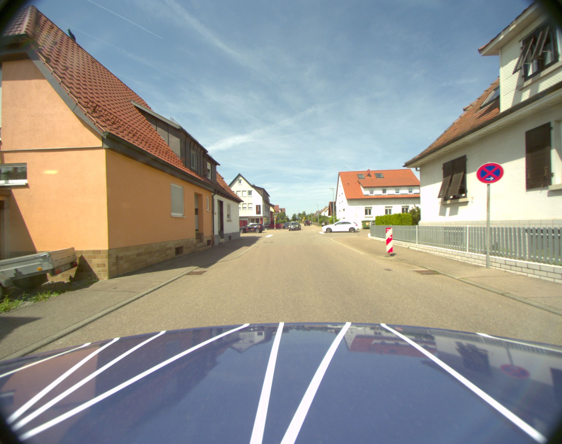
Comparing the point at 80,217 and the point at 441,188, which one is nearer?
the point at 80,217

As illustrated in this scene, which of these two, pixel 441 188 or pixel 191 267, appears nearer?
pixel 191 267

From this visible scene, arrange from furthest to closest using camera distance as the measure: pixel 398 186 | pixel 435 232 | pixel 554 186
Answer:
pixel 398 186 > pixel 435 232 > pixel 554 186

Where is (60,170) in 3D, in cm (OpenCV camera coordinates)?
(-601, -144, 534)

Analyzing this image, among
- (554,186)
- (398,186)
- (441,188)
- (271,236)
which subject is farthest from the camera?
(398,186)

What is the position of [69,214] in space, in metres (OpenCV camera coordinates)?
(-5.78, -0.26, 5.35)

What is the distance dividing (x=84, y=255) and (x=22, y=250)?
1.78 metres

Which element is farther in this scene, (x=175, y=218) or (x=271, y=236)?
(x=271, y=236)

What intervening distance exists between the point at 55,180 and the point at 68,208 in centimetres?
82

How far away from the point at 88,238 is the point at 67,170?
1.91 metres

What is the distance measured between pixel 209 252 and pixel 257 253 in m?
2.68

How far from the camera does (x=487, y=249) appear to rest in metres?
6.60

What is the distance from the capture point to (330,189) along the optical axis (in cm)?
2953

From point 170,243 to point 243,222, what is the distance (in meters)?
31.6

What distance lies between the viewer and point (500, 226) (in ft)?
20.9

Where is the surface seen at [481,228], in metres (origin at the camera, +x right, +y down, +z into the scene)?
(7.05, 0.16, 6.97)

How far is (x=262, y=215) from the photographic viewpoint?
4210 cm

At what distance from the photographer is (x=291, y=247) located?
41.5ft

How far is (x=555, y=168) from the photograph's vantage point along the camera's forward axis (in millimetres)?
5059

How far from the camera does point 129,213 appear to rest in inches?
245

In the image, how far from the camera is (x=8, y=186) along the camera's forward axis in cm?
544

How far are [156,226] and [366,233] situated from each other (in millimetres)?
20418

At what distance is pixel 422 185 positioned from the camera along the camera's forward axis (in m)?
10.1
